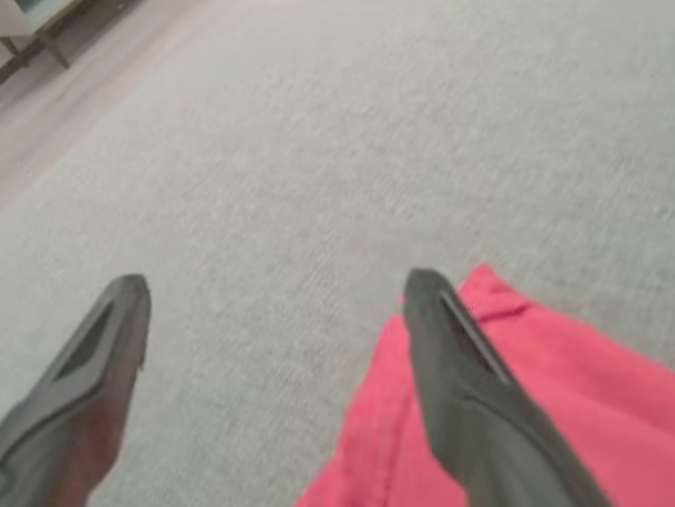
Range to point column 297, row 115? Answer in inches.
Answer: 14 inches
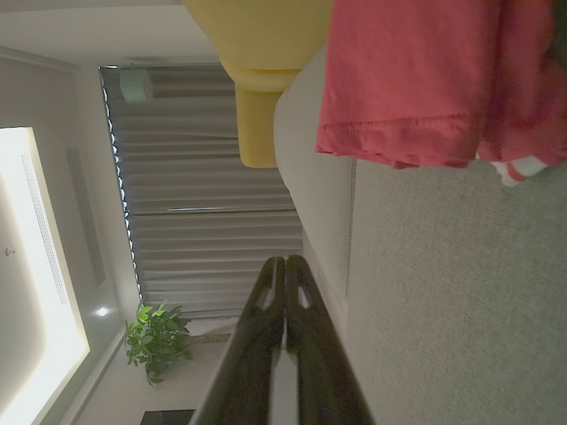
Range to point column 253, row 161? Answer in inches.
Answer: 116 inches
